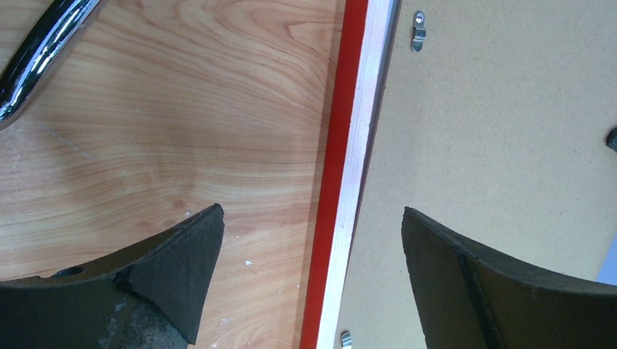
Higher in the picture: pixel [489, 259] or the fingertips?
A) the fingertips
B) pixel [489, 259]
A)
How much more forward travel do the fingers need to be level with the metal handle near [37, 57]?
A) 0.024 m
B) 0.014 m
A)
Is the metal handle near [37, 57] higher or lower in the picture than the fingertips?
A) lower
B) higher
B)
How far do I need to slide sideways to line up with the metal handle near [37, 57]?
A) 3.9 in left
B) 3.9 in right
A)
